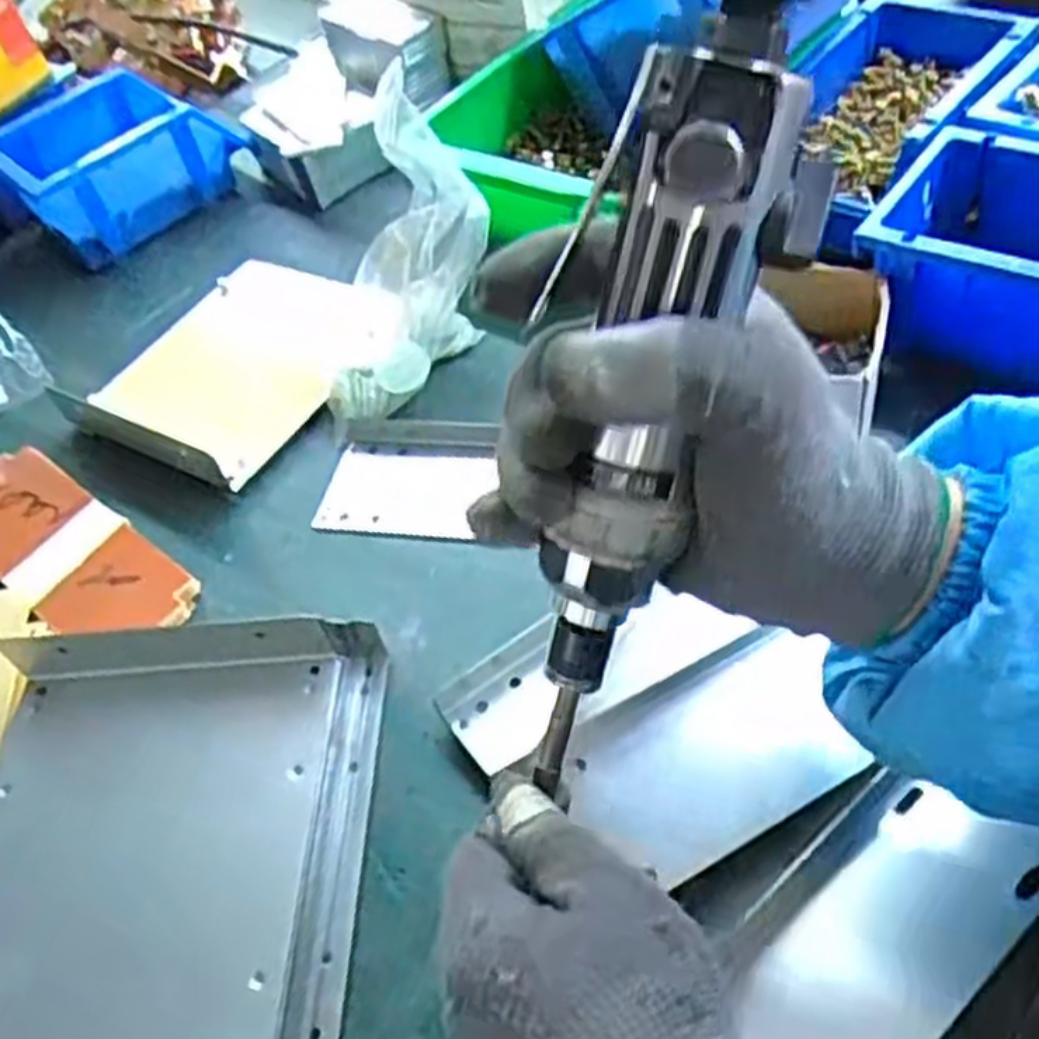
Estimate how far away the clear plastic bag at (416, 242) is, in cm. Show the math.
Edge pixels: (398, 60), (343, 421)
Real size: about 20.1 cm
Apparent size = sqrt((398 - 343)^2 + (421 - 60)^2) = 365 px
Focal length: about 1050 px
Distance from the camera = focal length * real size / apparent size = 1050 * 20.1 / 365 = 57.8 cm
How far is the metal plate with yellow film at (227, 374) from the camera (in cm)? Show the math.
Edge pixels: (128, 448), (373, 287)
Real size: about 16.9 cm
Apparent size = sqrt((373 - 128)^2 + (448 - 287)^2) = 293 px
Distance from the camera = focal length * real size / apparent size = 1050 * 16.9 / 293 = 60.6 cm
